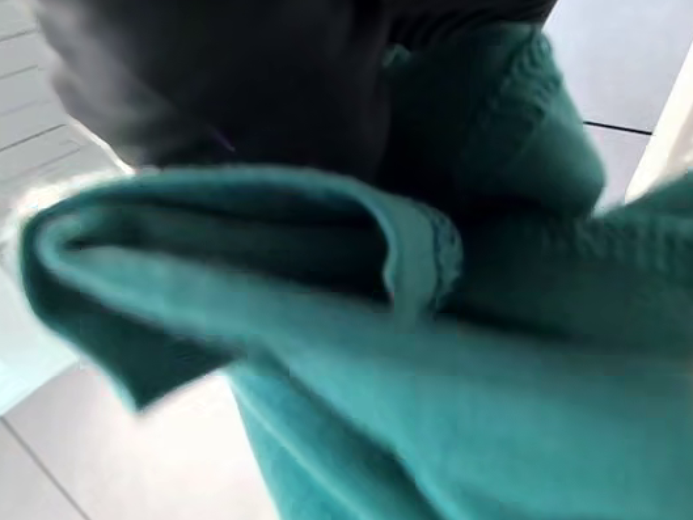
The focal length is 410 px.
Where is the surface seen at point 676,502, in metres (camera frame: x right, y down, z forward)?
(0.049, 0.036, 0.058)

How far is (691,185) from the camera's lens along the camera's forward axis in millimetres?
78

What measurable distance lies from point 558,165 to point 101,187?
0.248 ft

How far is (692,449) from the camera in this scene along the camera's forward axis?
0.190 ft

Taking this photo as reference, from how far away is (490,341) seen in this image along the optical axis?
6.6 cm

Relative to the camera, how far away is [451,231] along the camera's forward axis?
71mm

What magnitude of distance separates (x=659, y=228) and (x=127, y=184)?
8.5 centimetres

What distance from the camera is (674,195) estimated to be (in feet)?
0.255

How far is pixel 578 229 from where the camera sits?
7.4cm

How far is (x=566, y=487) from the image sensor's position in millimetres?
59

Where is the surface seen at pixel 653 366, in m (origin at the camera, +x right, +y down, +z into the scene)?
(0.048, 0.017, 0.063)

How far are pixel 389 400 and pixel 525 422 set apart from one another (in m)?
0.021

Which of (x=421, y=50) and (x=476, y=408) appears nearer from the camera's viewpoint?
(x=476, y=408)

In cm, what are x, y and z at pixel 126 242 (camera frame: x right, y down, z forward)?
(-3.3, -0.2, 6.4)

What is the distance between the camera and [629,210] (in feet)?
0.242

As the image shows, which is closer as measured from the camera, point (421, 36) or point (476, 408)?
point (476, 408)

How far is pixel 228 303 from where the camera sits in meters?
0.062

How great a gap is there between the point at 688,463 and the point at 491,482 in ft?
0.093
